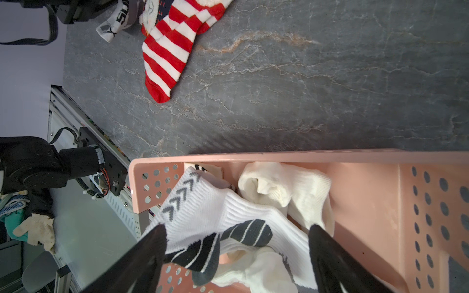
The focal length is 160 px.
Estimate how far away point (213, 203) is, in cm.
14.4
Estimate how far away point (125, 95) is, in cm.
33.6
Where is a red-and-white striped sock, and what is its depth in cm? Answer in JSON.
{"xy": [168, 44], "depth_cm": 23.5}
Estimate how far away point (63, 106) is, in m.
0.47
